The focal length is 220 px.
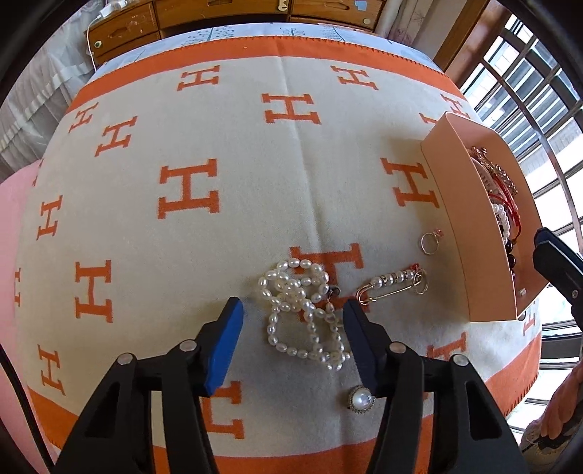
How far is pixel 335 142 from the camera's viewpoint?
0.163 meters

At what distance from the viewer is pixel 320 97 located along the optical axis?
177 mm

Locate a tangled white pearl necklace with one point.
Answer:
[304, 314]

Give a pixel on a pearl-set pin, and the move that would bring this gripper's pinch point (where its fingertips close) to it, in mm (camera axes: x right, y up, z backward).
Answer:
[392,286], offset (68, 9, -6)

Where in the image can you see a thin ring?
[430,243]

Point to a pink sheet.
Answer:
(15,204)

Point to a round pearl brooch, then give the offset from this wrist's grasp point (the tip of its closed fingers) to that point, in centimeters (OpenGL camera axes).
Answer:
(361, 399), offset (4.6, -6.3, 1.5)

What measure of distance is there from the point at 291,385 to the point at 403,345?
0.244 ft

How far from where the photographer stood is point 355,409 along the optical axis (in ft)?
0.369

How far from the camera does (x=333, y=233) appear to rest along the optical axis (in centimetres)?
14.2

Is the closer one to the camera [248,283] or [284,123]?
[248,283]

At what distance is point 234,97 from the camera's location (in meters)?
0.169

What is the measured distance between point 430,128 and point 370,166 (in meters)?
0.118

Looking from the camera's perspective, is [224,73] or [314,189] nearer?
[314,189]

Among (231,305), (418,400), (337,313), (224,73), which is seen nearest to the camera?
(418,400)

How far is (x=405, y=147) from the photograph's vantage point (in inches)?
6.73

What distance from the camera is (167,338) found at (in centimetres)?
11.6

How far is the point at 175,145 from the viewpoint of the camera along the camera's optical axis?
0.493 ft

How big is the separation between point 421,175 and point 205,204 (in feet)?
0.574

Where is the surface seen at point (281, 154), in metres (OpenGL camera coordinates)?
(-0.007, 0.069, -0.155)

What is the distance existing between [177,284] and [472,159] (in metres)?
0.281

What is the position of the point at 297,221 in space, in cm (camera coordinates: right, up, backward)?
(0.5, 1.6, -14.2)
